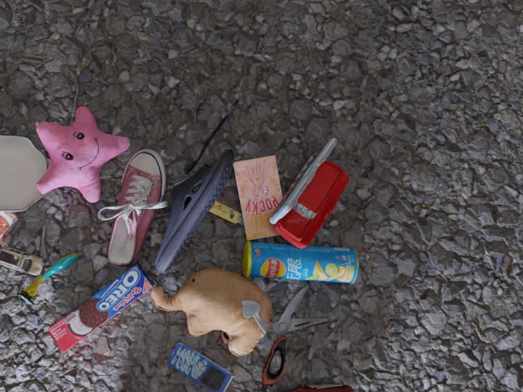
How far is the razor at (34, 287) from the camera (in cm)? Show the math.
Edge pixels: (73, 253), (26, 303)
Actual size parallel to the image plane: about 13.1 cm
Apparent size = sqrt((73 - 26)^2 + (303 - 253)^2) = 69 px
Focal length: about 550 px
Depth = focal length * actual size / apparent size = 550 * 13.1 / 69 = 104.4 cm
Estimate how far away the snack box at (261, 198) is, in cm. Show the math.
Edge pixels: (254, 158), (267, 237)
Actual size parallel to the image plane: about 15.7 cm
Apparent size = sqrt((267 - 254)^2 + (237 - 158)^2) = 80 px
Depth = focal length * actual size / apparent size = 550 * 15.7 / 80 = 107.9 cm
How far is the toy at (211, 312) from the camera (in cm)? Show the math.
Edge pixels: (155, 286), (261, 339)
Actual size parallel to the image plane: about 22.3 cm
Apparent size = sqrt((261 - 155)^2 + (339 - 286)^2) = 119 px
Depth = focal length * actual size / apparent size = 550 * 22.3 / 119 = 103.1 cm
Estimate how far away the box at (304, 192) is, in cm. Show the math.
Edge pixels: (337, 139), (275, 231)
Actual size parallel to the image plane: about 20.9 cm
Apparent size = sqrt((337 - 275)^2 + (231 - 139)^2) = 111 px
Depth = focal length * actual size / apparent size = 550 * 20.9 / 111 = 103.6 cm
